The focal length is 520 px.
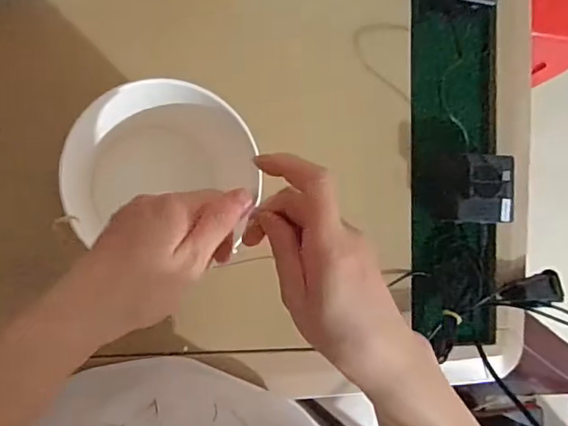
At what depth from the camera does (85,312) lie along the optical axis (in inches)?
10.56

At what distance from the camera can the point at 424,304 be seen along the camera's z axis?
0.642 meters

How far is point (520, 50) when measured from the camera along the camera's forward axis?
0.673m

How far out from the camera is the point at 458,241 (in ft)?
2.081

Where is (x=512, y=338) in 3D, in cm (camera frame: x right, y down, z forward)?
(27.0, 15.2, 67.4)

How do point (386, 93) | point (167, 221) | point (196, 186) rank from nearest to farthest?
point (167, 221) < point (196, 186) < point (386, 93)

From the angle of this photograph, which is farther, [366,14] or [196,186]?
[366,14]

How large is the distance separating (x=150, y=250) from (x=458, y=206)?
0.441 metres

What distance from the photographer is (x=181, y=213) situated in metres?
0.285

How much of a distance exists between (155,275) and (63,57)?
0.339 m

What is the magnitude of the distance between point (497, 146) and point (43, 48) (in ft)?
1.745

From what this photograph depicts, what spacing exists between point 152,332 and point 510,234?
1.442 ft

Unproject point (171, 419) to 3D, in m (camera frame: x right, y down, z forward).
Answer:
(-0.084, 0.152, 0.371)

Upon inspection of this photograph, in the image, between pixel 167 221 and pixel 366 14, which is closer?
pixel 167 221

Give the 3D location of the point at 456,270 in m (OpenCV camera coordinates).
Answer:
(0.193, 0.066, 0.635)

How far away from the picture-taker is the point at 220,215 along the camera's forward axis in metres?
0.289

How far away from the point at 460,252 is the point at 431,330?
9.6 centimetres

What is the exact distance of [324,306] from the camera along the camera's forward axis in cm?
28.9

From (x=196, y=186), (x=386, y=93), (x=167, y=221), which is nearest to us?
(x=167, y=221)

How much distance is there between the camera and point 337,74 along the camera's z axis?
61.7 centimetres

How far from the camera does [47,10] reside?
19.73 inches

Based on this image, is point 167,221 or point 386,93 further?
point 386,93

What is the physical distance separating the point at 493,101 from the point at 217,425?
20.09 inches
